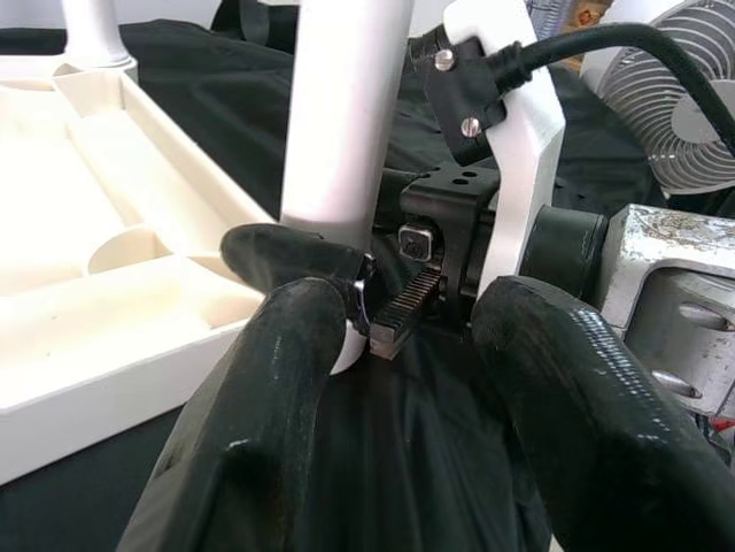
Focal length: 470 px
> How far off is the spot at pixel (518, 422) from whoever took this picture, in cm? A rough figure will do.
8 centimeters
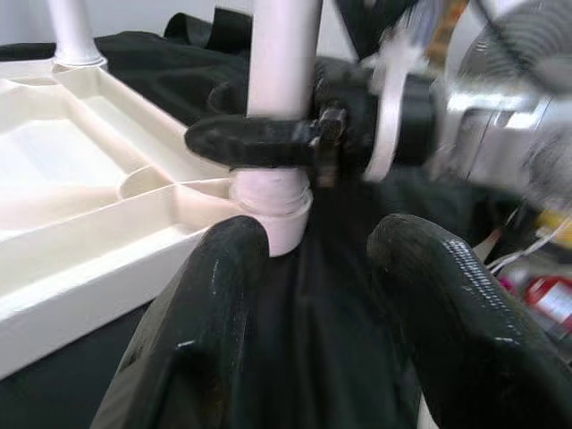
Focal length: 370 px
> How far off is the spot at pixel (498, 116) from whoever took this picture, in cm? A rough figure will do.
18 centimeters
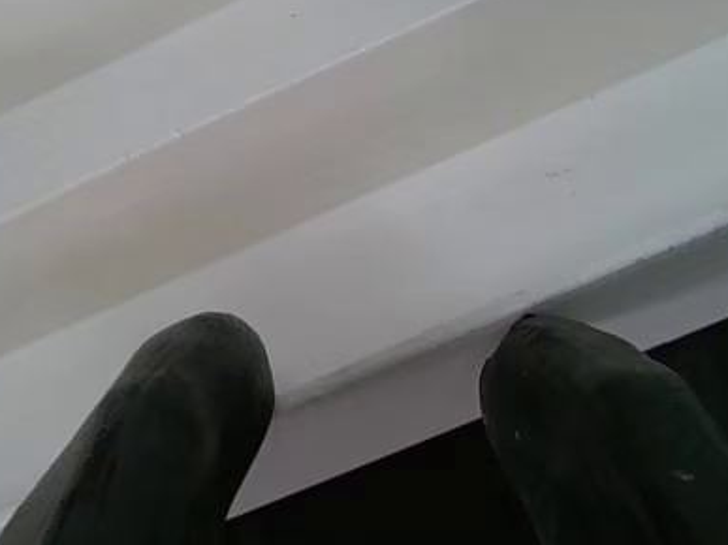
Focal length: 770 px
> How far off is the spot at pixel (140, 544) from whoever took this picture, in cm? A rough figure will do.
6 centimeters
